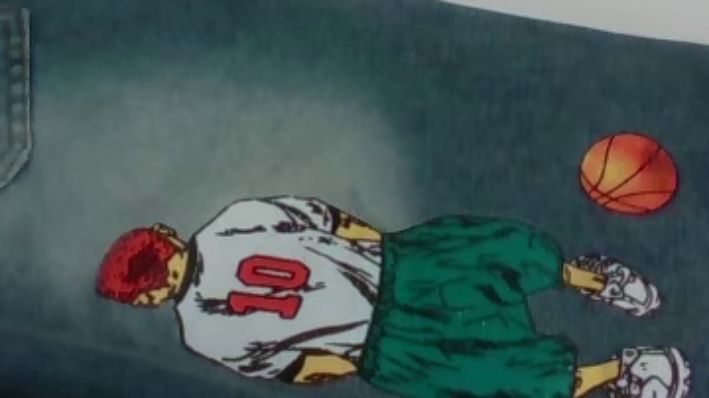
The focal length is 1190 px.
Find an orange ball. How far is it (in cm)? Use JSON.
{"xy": [629, 172], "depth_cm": 34.9}
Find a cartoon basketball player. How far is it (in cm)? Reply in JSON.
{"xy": [388, 308], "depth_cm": 33.4}
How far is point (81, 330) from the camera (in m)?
0.339
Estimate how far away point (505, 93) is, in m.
0.372
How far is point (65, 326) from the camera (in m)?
0.341
